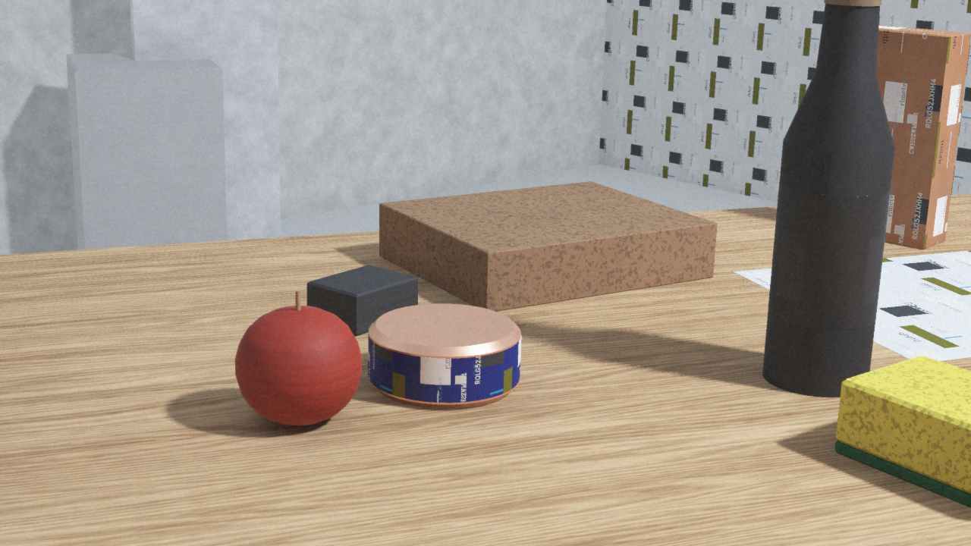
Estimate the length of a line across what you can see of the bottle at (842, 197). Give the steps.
Physical size ≈ 5.8 cm
Edges: (778, 191), (888, 202)
Size in the image = √((888 - 778)² + (202 - 191)²) = 111 px
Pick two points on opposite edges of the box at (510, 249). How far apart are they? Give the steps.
Physical size ≈ 23.8 cm
Edges: (391, 262), (716, 228)
Size in the image = √((716 - 391)² + (262 - 228)²) = 327 px
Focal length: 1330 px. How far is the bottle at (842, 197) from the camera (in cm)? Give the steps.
Distance = focal length · physical size / size in the image = 1330 · 5.8 / 111 = 69.5 cm
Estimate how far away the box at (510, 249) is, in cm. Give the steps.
Distance = focal length · physical size / size in the image = 1330 · 23.8 / 327 = 96.8 cm
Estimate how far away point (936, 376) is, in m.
0.669
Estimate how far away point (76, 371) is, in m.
0.754
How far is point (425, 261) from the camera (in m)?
0.942
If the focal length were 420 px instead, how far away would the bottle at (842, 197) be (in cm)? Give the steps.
Distance = focal length · physical size / size in the image = 420 · 5.8 / 111 = 21.9 cm
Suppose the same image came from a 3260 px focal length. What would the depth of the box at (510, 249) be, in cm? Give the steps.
Distance = focal length · physical size / size in the image = 3260 · 23.8 / 327 = 237.3 cm
